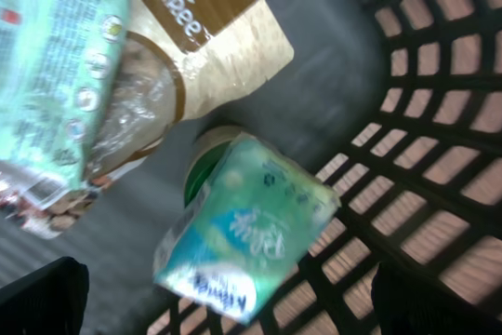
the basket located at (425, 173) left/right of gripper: right
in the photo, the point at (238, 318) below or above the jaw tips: below
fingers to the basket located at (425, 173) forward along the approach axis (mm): 68
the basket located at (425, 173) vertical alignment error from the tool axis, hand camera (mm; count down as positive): -1
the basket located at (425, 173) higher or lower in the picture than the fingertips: higher
